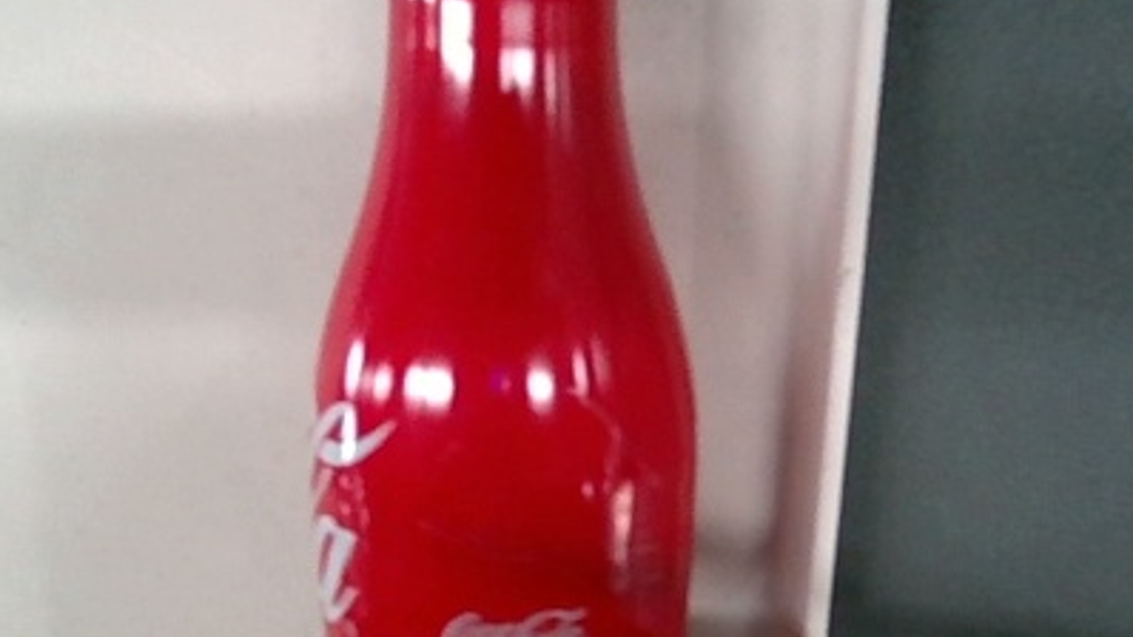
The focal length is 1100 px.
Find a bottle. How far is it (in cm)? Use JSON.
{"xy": [510, 425], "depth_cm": 12.7}
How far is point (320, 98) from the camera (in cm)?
17.5
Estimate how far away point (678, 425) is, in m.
0.141
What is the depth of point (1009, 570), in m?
0.176
